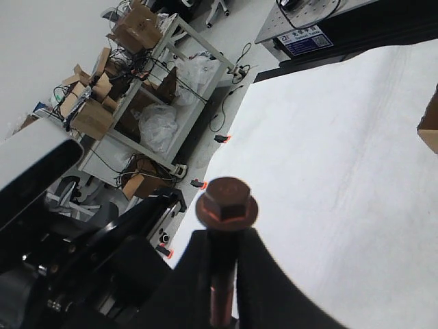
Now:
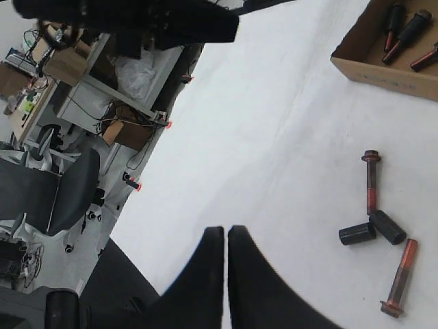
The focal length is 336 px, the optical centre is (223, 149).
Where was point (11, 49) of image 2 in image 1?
[39, 103]
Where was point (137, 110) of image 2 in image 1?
[158, 164]
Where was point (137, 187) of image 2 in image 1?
[168, 254]
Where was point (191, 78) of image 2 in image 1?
[227, 137]
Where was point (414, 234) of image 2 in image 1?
out of view
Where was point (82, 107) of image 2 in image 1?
[104, 160]
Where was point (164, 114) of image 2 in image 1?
[184, 167]
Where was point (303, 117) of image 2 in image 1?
[367, 186]
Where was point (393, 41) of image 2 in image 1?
out of view
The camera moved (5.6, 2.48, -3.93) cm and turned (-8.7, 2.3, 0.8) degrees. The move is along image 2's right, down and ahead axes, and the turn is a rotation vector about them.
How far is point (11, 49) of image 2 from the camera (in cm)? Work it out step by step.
In image 1: (39, 103)
Lens distortion: small
Corrected for the turn = (39, 103) rotated by (8.7, -2.3, -0.8) degrees = (13, 51)
Disparity in x = 13 - 11 = 2 px, too small to triangulate
Depth by eye: about 329.5 cm
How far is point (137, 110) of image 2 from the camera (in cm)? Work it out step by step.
In image 1: (158, 164)
Lens distortion: small
Corrected for the turn = (158, 164) rotated by (8.7, -2.3, -0.8) degrees = (143, 114)
Disparity in x = 143 - 137 = 6 px, too small to triangulate
Depth by eye: about 256.0 cm
